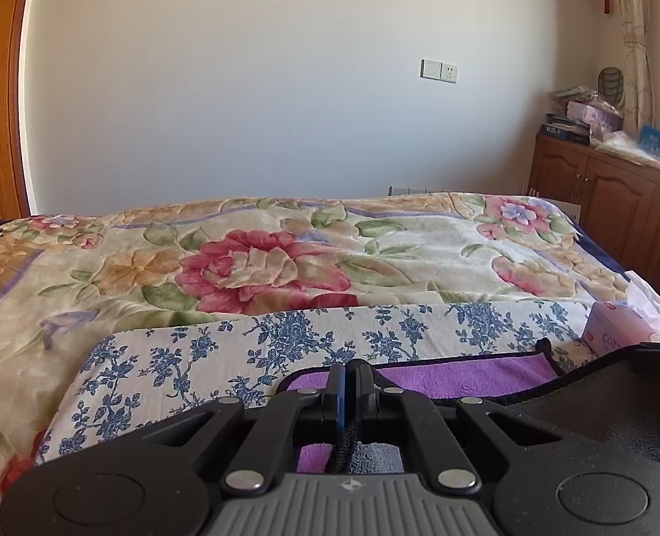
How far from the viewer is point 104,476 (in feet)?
0.168

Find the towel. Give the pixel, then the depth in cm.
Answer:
(470, 374), 30.7 cm

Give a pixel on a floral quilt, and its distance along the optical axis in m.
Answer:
(273,266), 0.547 m

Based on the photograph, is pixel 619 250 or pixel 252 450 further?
pixel 619 250

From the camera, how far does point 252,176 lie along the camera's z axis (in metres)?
1.451

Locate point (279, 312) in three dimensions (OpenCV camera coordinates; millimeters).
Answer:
(-61, 54, 433)

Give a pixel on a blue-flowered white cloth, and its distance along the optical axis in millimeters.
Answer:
[205,357], 328 millimeters

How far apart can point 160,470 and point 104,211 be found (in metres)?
1.699

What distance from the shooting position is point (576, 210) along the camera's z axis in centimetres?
127.3

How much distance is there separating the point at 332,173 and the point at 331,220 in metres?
0.845

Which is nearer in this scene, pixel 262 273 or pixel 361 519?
pixel 361 519

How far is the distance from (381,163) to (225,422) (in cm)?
152.3

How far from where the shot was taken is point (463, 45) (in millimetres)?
1284

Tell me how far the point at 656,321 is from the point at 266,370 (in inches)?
16.45

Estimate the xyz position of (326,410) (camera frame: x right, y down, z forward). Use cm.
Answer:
(-0.1, 4.0, 9.6)

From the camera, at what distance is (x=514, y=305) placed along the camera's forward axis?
1.356ft

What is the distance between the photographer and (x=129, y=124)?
4.116ft

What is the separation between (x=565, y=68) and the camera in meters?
1.336

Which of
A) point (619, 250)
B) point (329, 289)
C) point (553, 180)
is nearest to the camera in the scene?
point (329, 289)

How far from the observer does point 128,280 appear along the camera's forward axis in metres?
0.489
